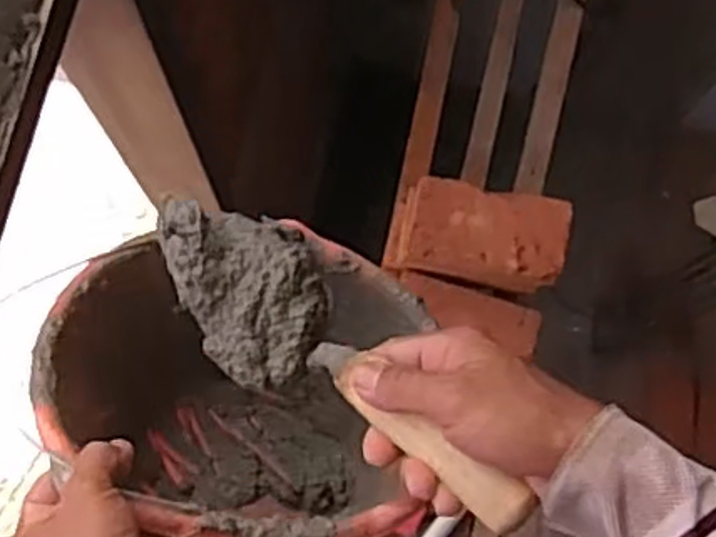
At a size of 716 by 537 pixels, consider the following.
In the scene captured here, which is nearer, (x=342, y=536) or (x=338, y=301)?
(x=342, y=536)

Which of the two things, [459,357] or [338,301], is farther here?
[338,301]

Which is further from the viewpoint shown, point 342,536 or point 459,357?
point 342,536

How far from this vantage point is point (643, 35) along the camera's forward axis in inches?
95.63

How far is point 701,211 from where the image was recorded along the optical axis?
1665 millimetres

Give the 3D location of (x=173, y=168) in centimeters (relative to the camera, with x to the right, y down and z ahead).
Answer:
(-24.3, -13.1, 128.7)

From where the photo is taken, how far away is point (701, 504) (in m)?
0.424

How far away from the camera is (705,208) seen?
1.652m

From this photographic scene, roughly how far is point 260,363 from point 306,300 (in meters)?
0.045

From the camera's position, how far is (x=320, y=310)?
558mm

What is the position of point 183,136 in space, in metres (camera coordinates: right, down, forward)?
(-0.209, -0.157, 1.172)

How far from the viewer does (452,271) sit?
1258 millimetres

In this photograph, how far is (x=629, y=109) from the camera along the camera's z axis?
2.599m

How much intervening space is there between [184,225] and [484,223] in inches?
29.10

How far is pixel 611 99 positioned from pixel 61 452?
7.516 ft

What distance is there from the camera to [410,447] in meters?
0.489

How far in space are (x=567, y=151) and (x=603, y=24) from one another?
400mm

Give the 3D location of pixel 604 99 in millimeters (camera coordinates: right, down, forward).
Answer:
(654, -447, 2611)

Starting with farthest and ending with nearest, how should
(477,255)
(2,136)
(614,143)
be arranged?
1. (614,143)
2. (477,255)
3. (2,136)

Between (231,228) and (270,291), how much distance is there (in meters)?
0.052

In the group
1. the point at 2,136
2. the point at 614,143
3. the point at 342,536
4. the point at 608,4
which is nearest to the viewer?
the point at 342,536

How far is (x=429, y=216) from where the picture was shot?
4.053 feet

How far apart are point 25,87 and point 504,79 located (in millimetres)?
994
